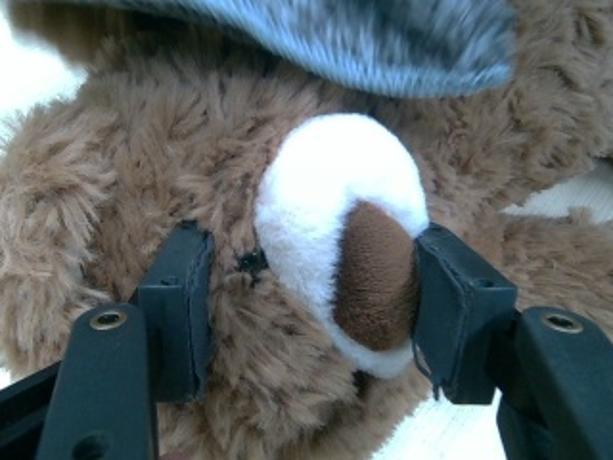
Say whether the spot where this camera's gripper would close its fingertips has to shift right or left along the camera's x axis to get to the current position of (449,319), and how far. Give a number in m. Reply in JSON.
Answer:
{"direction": "right", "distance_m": 0.028}

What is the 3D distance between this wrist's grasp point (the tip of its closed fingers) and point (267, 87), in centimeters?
5.1

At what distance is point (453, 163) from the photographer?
0.521 ft

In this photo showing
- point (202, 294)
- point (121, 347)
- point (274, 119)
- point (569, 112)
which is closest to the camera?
point (121, 347)

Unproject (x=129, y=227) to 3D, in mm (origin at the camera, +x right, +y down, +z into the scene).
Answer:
(-42, -1, 95)

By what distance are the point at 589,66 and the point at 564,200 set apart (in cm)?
7.7

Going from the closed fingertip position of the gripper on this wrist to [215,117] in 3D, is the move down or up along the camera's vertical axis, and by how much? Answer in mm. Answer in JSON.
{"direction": "up", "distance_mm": 40}

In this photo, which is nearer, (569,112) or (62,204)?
(62,204)

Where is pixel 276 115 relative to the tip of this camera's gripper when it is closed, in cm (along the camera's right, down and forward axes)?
(-0.9, -4.0, 0.4)

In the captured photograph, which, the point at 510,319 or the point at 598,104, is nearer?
the point at 510,319

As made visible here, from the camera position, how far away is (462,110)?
157mm

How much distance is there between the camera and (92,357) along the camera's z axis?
5.9 centimetres

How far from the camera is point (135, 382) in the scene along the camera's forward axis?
56 mm

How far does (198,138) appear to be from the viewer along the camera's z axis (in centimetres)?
11.6

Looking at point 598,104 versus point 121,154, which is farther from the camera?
point 598,104

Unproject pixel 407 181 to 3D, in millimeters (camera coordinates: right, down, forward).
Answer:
(23, -11, 99)

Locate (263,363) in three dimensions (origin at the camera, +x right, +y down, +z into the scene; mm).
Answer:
(-11, 32, 100)

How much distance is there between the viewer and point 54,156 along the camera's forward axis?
0.298ft

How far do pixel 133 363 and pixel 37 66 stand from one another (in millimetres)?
245

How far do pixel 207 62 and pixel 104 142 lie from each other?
0.132ft

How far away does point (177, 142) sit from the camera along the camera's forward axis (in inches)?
4.50

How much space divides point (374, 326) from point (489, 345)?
23 mm

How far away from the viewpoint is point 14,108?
0.21m

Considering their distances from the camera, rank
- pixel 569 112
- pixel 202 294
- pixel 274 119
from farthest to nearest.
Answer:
pixel 569 112 > pixel 274 119 > pixel 202 294

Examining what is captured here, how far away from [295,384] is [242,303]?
0.078 ft

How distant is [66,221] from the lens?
0.09 metres
